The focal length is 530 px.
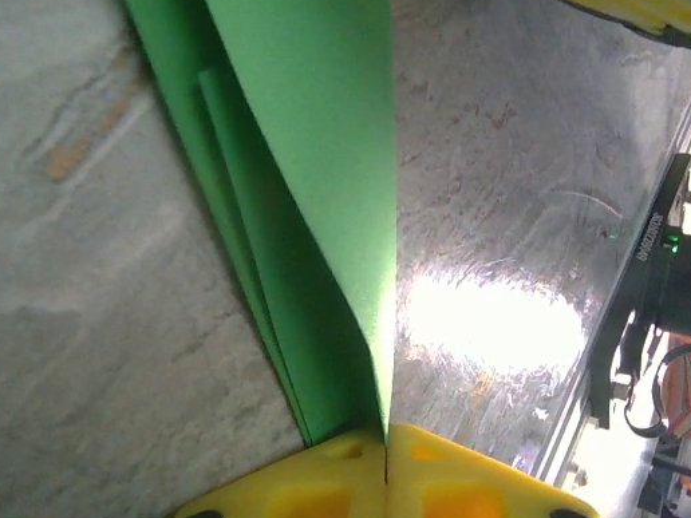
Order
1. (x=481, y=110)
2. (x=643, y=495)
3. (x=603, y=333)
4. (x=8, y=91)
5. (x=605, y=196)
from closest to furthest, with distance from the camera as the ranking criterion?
(x=8, y=91)
(x=481, y=110)
(x=605, y=196)
(x=603, y=333)
(x=643, y=495)

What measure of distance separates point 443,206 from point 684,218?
359mm

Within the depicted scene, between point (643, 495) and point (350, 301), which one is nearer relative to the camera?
point (350, 301)

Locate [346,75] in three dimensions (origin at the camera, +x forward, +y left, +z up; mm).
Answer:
(68, 0, 24)

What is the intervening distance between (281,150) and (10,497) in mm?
45

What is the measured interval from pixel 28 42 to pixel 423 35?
63 millimetres

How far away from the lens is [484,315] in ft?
0.440

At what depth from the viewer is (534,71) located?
5.10 inches

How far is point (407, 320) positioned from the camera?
103mm

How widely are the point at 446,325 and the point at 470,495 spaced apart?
5.1cm

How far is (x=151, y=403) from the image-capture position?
61mm

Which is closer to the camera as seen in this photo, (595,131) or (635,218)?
(595,131)

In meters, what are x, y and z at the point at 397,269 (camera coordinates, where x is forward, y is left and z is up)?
(0.097, -0.010, -0.002)

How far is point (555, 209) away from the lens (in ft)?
0.535

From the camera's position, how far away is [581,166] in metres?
0.178

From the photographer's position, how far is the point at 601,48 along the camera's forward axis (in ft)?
0.557

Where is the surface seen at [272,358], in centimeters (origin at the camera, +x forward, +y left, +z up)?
(7.4, 1.0, -1.4)

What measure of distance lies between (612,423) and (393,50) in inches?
11.28

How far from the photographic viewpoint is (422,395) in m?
0.115

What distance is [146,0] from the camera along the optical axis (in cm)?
5.1

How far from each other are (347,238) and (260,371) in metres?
0.022

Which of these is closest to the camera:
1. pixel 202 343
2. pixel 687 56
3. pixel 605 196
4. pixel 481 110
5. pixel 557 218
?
pixel 202 343

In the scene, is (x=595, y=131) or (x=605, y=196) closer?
(x=595, y=131)
